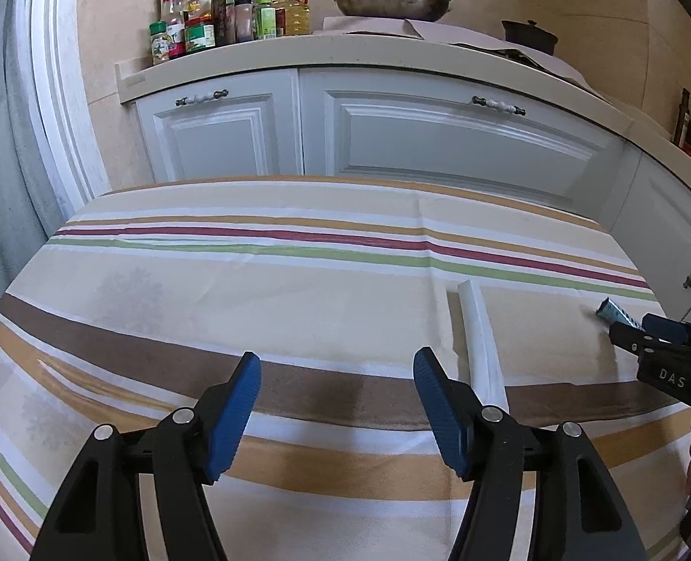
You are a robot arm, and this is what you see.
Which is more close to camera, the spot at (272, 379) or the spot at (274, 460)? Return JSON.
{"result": "spot at (274, 460)"}
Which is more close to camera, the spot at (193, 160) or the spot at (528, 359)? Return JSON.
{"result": "spot at (528, 359)"}
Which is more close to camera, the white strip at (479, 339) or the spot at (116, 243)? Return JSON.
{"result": "white strip at (479, 339)"}
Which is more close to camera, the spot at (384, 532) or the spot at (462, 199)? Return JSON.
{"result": "spot at (384, 532)"}
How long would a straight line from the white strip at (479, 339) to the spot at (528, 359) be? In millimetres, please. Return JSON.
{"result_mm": 39}
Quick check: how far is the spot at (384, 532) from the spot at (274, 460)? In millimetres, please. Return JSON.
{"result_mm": 60}
